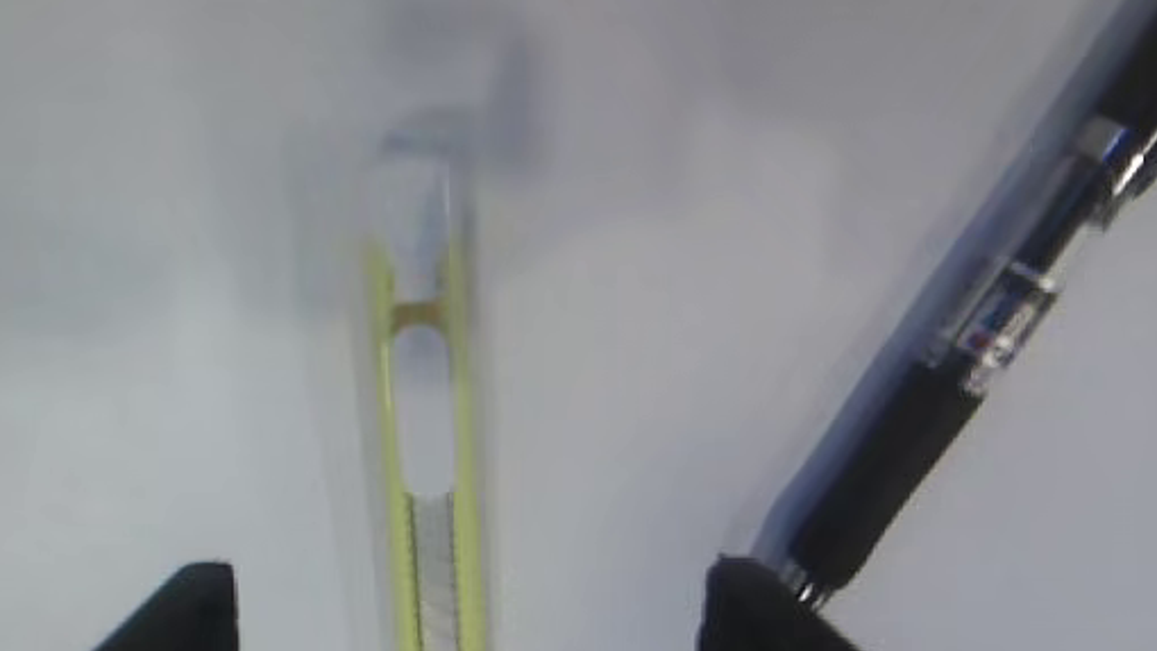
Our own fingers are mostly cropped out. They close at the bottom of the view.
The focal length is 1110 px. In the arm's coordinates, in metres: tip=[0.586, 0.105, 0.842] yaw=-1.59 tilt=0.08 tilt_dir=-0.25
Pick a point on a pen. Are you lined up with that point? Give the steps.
Pen: at (1117, 155)
Where the gripper would land: (461, 444)
Error right in the picture ~ 0.096 m
Error up in the picture ~ 0.045 m
Picture right, in the arm's axes = (cos(yaw), sin(yaw)) = (cos(-1.59), sin(-1.59)) = (-0.019, -1.000)
Picture up, in the arm's axes = (-sin(yaw), cos(yaw)) = (1.000, -0.019)
Move = error right * picture right + error up * picture up = 0.096 * (-0.019, -1.000) + 0.045 * (1.000, -0.019) = (0.043, -0.097) m
New position = tip + move = (0.586, 0.105) + (0.043, -0.097) = (0.629, 0.008) m
Length of the move = sqrt(0.043**2 + (-0.097)**2) = 0.106 m
Lined up (within 0.02 m)? 0.106 >= 0.02, so no
